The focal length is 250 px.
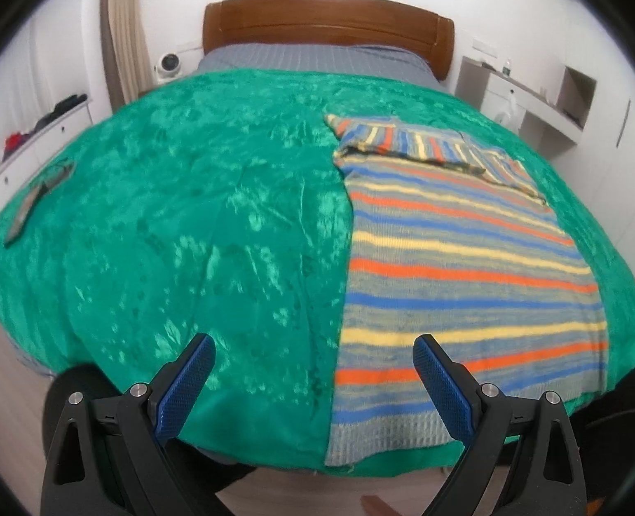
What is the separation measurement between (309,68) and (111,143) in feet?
3.491

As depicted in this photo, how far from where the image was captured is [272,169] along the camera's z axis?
272mm

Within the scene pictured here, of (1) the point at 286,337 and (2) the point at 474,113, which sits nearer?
(1) the point at 286,337

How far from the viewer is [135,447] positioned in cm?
3.8

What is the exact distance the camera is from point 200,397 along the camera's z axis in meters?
0.138

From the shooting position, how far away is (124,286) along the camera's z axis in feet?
0.542

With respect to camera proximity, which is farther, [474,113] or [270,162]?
[474,113]

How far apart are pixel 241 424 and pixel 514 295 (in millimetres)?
250

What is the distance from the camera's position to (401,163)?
0.993 feet

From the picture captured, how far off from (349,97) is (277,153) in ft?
1.294

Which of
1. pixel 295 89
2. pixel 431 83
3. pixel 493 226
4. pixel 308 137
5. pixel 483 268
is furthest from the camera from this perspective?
pixel 431 83

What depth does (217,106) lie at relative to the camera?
0.464m

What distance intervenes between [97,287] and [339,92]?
2.269 feet

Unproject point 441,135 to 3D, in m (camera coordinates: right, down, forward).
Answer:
(0.247, -0.244, 0.422)

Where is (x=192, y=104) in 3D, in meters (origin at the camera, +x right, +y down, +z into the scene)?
(-0.304, -0.383, 0.491)

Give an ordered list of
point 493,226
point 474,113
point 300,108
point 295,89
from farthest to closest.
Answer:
point 474,113
point 295,89
point 300,108
point 493,226

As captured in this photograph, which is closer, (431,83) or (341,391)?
(341,391)

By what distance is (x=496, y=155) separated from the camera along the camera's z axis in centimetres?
41.1

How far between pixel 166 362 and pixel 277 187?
7.36 inches

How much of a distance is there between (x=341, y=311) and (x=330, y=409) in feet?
0.220

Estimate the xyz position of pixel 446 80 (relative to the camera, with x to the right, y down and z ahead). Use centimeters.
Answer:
(108.0, -148.5, 155.3)

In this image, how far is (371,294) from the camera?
7.05 inches

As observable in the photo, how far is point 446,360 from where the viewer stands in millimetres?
83
